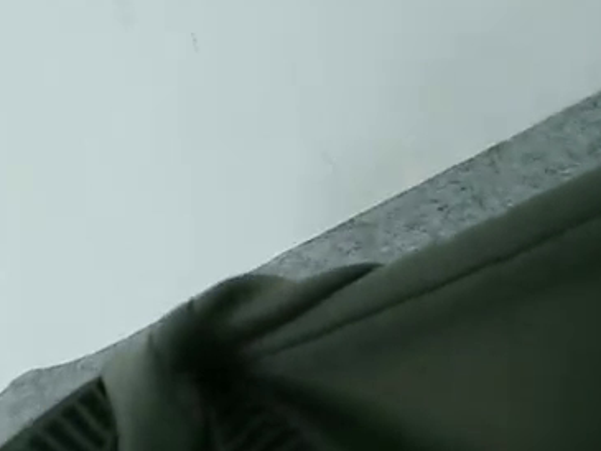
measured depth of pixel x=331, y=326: 13 centimeters
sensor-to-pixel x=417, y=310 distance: 13 centimeters
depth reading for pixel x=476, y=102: 40 centimeters
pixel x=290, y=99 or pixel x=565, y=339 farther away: Pixel x=290, y=99
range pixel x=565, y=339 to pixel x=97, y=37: 26 centimeters
